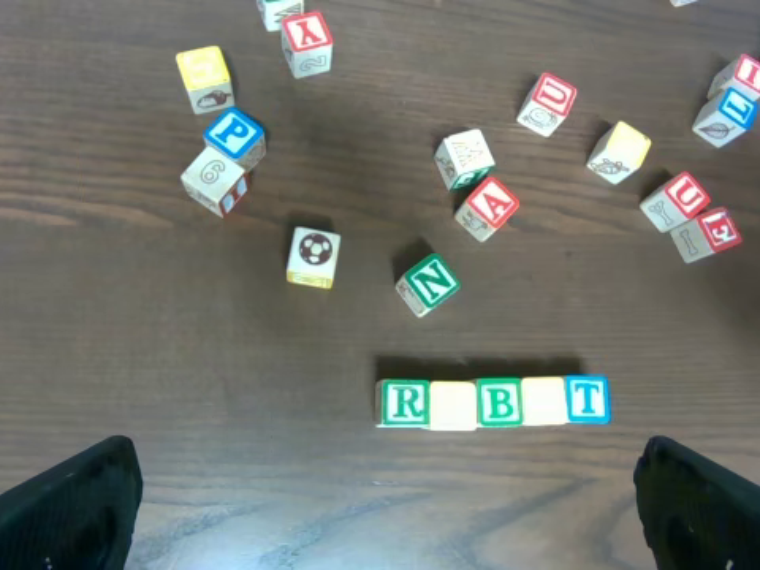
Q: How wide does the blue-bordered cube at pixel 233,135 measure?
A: About 38 millimetres.
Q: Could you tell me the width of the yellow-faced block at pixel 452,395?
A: About 29 millimetres.
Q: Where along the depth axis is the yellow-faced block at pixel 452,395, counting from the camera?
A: About 322 millimetres.
